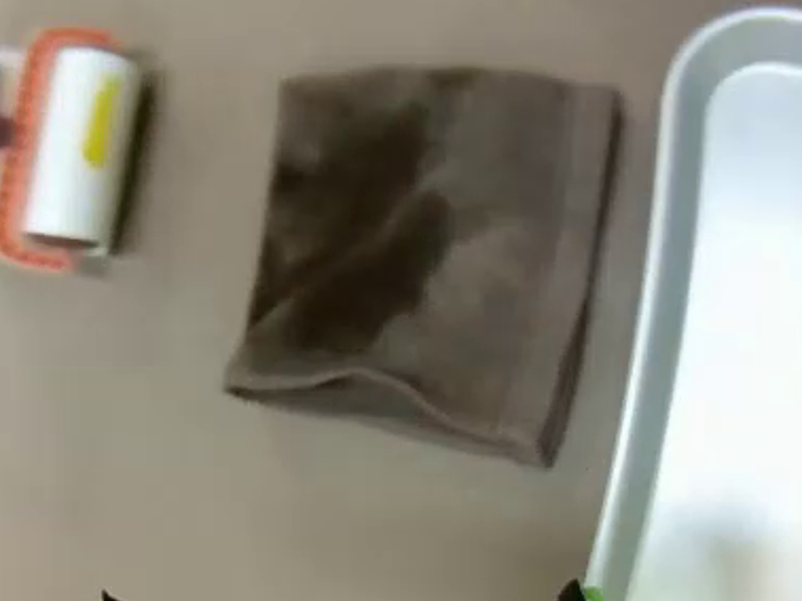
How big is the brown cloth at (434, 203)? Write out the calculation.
Physical size ≈ 16.2 cm
Edges: (392, 423), (461, 69)
Size in pixels = √((461 − 392)² + (423 − 69)²) = 361 px
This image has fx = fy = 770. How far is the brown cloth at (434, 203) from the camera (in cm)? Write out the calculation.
Distance from the camera = focal length × physical size / size in pixels = 770 × 16.2 / 361 = 34.6 cm
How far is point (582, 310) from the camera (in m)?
0.30
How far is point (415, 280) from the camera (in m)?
0.34
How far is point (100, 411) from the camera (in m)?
0.43
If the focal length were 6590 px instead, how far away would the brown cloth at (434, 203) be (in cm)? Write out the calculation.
Distance from the camera = focal length × physical size / size in pixels = 6590 × 16.2 / 361 = 295.7 cm
